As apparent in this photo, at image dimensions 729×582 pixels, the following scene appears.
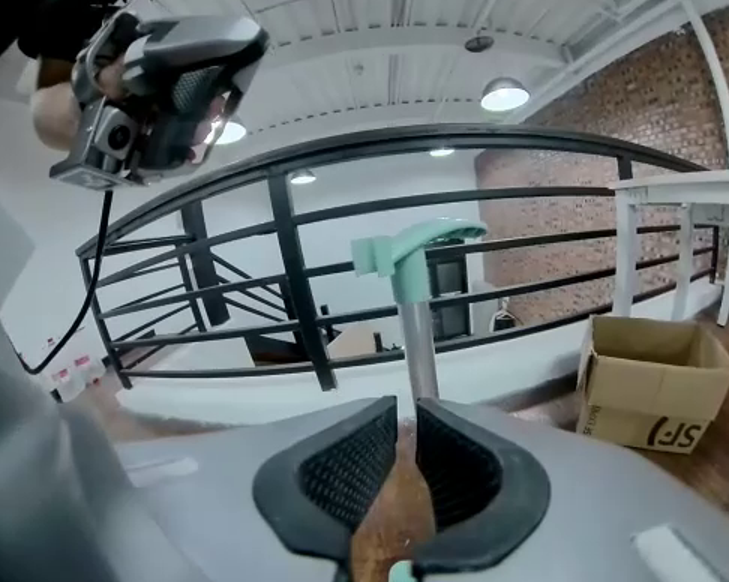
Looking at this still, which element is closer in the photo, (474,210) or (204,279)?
(204,279)

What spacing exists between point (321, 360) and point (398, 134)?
0.800m

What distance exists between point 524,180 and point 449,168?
238.3 centimetres

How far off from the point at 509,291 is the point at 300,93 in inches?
155.47

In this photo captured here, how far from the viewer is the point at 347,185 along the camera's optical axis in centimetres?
545.9

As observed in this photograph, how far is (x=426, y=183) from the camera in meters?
5.300

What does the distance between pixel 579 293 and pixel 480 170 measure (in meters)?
3.963

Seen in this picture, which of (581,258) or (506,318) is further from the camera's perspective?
(506,318)

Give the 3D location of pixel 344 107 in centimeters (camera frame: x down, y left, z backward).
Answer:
(-317.8, 46.8, -334.0)

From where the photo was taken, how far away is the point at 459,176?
5155 millimetres

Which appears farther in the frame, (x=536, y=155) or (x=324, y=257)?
(x=324, y=257)

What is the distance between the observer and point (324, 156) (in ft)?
2.096

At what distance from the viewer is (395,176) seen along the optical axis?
17.428 feet

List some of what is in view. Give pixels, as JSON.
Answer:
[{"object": "cardboard box", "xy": [659, 383]}]

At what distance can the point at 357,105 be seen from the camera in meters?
3.338

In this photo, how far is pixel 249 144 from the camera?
3.788 metres

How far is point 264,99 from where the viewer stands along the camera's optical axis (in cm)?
274.6

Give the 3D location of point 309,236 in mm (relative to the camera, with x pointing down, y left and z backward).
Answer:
(-1413, 1443, -5851)
